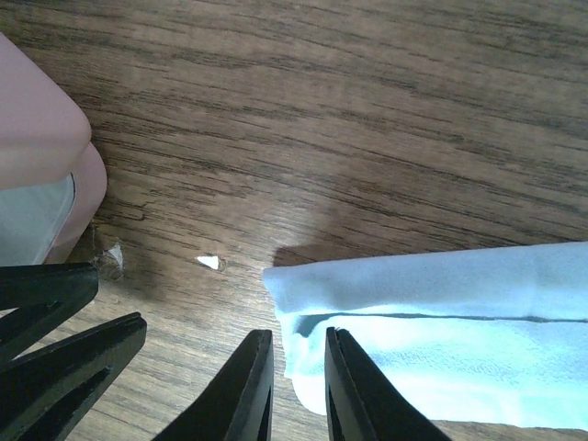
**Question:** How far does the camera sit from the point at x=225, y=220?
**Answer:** 115 millimeters

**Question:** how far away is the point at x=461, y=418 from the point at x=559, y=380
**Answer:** 31 millimeters

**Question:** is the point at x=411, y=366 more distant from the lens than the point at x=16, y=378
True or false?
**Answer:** True

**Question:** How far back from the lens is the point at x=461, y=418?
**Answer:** 114 millimeters

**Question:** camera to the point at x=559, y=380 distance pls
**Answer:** 99 millimeters

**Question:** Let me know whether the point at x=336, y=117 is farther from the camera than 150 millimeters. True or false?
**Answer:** False

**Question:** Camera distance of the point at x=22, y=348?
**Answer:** 117 millimeters

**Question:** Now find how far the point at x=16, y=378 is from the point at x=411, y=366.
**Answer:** 103 millimeters

